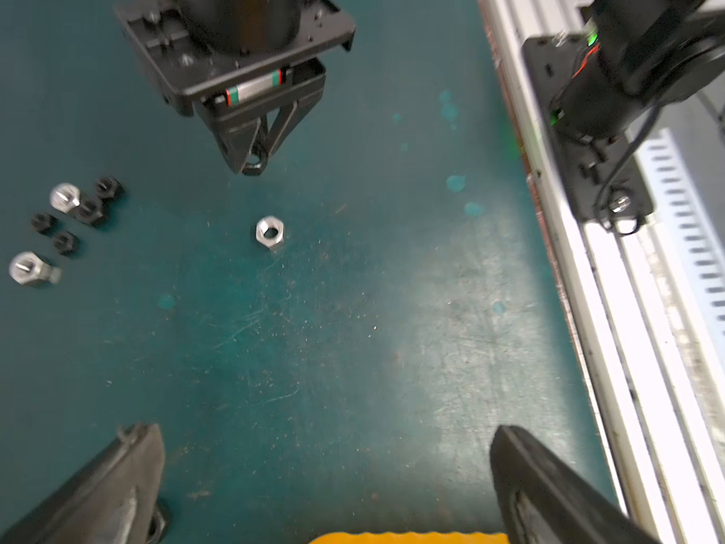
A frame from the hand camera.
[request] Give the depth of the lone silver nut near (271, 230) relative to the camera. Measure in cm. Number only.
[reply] 30.4
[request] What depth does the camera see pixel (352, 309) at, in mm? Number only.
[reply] 296
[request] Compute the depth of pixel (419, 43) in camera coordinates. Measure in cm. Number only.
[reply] 36.7
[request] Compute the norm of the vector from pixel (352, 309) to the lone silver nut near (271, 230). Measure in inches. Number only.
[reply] 3.8
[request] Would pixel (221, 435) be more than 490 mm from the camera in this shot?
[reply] No
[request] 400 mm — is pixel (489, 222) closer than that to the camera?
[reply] Yes
